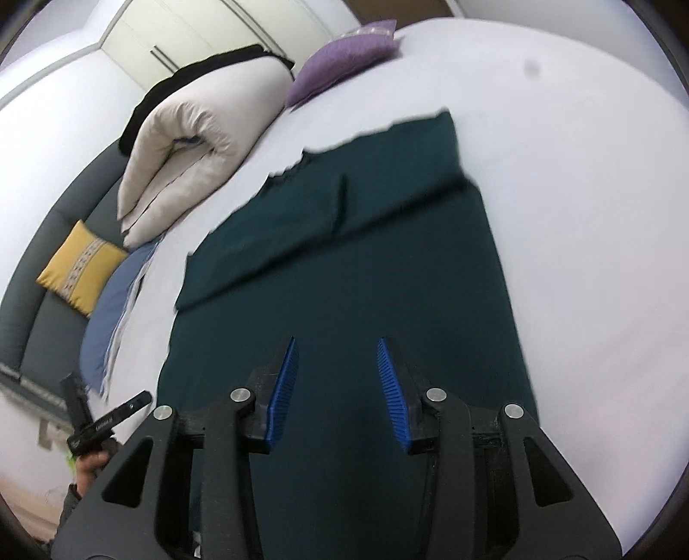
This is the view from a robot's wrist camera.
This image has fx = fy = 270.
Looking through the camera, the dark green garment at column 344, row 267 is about 26 cm away.
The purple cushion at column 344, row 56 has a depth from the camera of 64 cm.
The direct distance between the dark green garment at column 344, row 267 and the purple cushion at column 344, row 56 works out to 81 cm.
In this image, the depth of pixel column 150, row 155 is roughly 75 cm.
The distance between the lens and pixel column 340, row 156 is 39 cm.
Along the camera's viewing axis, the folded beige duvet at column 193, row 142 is 75 cm out.
